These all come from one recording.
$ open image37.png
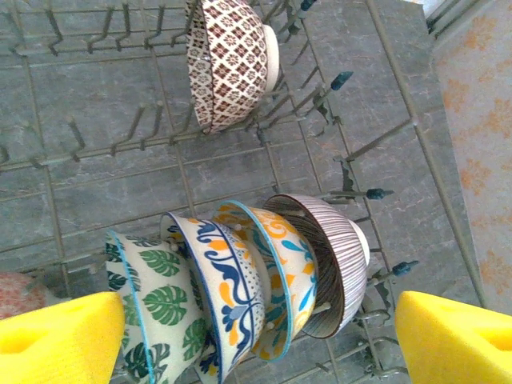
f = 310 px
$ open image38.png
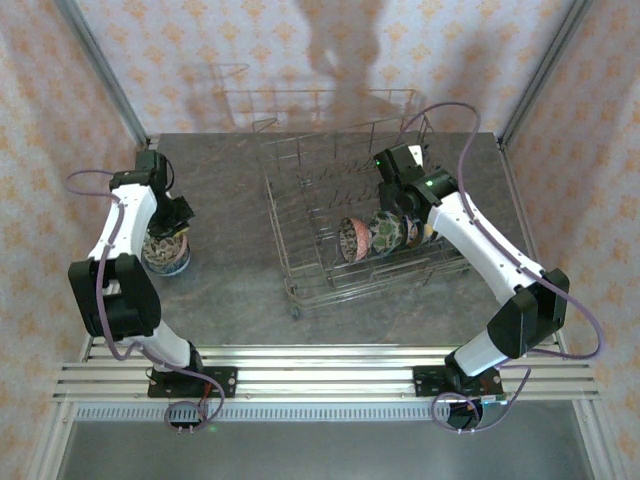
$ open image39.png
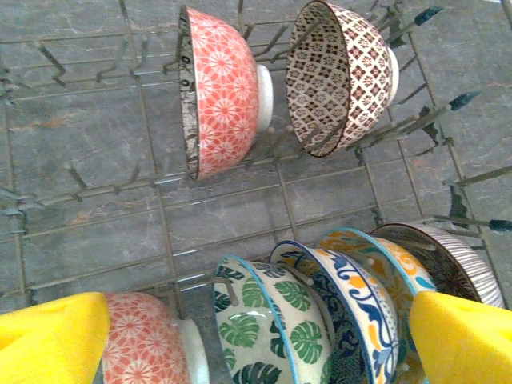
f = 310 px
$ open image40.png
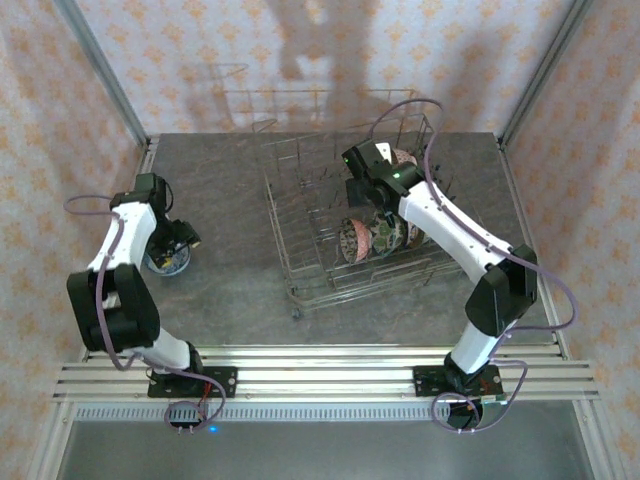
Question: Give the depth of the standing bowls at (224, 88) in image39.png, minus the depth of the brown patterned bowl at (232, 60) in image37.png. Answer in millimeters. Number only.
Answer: -35

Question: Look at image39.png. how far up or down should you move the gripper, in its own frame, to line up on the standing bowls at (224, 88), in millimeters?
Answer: up 47

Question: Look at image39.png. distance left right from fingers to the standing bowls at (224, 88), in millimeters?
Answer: left 20

